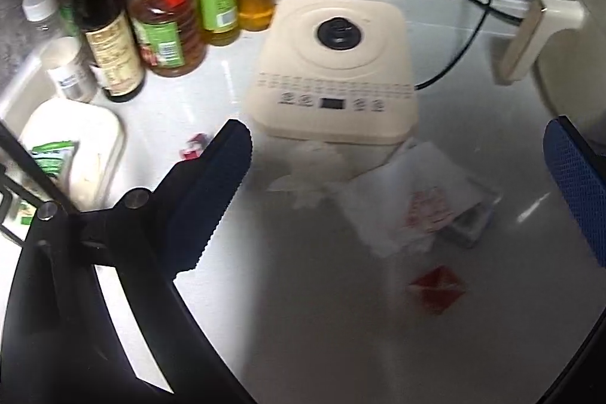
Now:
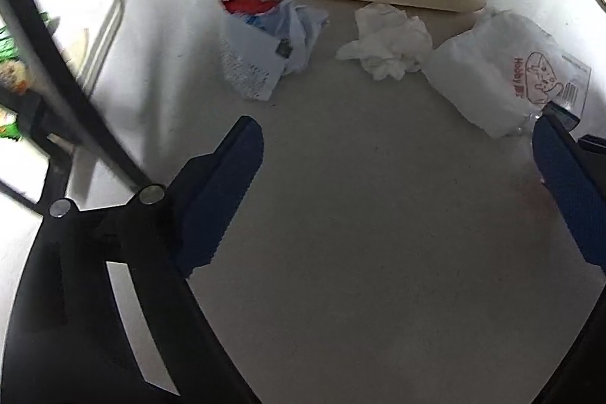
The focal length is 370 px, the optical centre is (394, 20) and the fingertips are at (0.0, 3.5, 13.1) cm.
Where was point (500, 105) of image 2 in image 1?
[392, 235]
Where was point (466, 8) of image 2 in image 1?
[389, 141]
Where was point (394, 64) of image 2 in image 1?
[314, 195]
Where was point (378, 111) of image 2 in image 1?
[295, 234]
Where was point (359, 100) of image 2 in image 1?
[281, 225]
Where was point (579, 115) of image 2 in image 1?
[477, 236]
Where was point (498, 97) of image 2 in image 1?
[391, 228]
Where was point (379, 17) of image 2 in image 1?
[310, 154]
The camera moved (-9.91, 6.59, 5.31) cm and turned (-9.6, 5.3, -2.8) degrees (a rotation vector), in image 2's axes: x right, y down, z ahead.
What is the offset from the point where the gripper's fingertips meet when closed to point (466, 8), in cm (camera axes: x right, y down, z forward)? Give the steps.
In image 1: (389, 141)
Lens distortion: small
With the camera's turn undone = (389, 141) rotated by (9.6, -5.3, 2.8) degrees = (351, 75)
Shift in x = 351 - 466 = -115 px
Pixels from centre = 351 - 394 = -43 px
Depth = (focal length · move right - pixels from centre · move ahead) / shift = (370 · (-9.91) - (-43) · 5.31) / (-115) = (-3666.7 - (-228.33)) / (-115) = -3438.37 / (-115) = 29.9 cm
Right of the camera = (x - centre x) · depth / focal length = (466 - 394) · 29.9 / 370 = 5.8 cm
Down from the camera = (y - centre y) · depth / focal length = (8 - 20) · 29.9 / 370 = -1.0 cm
Offset = (right, down, depth) - fingertips = (5.8, -1.0, 29.9) - (0.0, 3.5, 13.1) = (5.8, -4.5, 16.8) cm
Between the fingers? no
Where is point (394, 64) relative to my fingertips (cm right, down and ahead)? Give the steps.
In image 1: (314, 195)
Lens distortion: too large to triangulate
Depth ≈ 24.2 cm
Right of the camera = (x - centre x) · depth / focal length = (394 - 394) · 24.2 / 370 = 0.0 cm
Down from the camera = (y - centre y) · depth / focal length = (64 - 20) · 24.2 / 370 = 2.9 cm
Offset = (right, down, depth) - fingertips = (0.0, 2.9, 24.2) - (0.0, 3.5, 13.1) = (0.0, -0.6, 11.1) cm
Between the fingers? no
